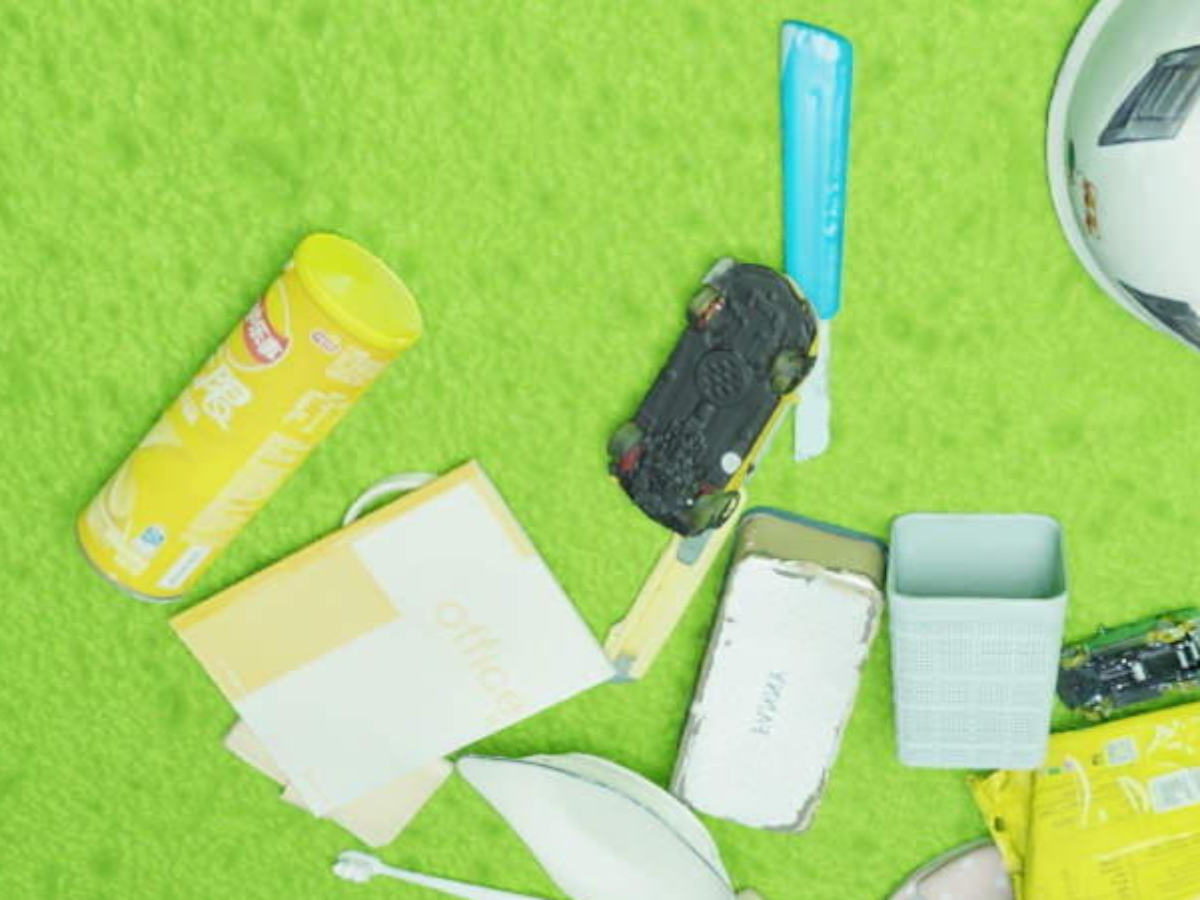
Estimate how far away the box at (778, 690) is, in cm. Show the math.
Opposite edges: (824, 523), (741, 825)
Actual span parallel to the image plane ≈ 17.0 cm
Span in the image = √((824 − 741)² + (825 − 523)²) = 313 px
Focal length ≈ 1830 px
Distance = focal length × actual span ÷ span in the image = 1830 × 17.0 ÷ 313 = 99.4 cm
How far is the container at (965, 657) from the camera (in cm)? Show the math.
Opposite edges: (977, 513), (977, 769)
Actual span parallel to the image plane ≈ 13.4 cm
Span in the image = 769 − 513 = 256 px
Distance = focal length × actual span ÷ span in the image = 1830 × 13.4 ÷ 256 = 95.8 cm
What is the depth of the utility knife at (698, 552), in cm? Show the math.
Opposite edges: (788, 406), (613, 678)
Actual span parallel to the image plane ≈ 17.4 cm
Span in the image = √((788 − 613)² + (678 − 406)²) = 323 px
Distance = focal length × actual span ÷ span in the image = 1830 × 17.4 ÷ 323 = 98.6 cm
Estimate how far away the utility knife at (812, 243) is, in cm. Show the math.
Opposite edges: (815, 25), (815, 457)
Actual span parallel to the image plane ≈ 21.1 cm
Span in the image = 457 − 25 = 432 px
Distance = focal length × actual span ÷ span in the image = 1830 × 21.1 ÷ 432 = 89.4 cm
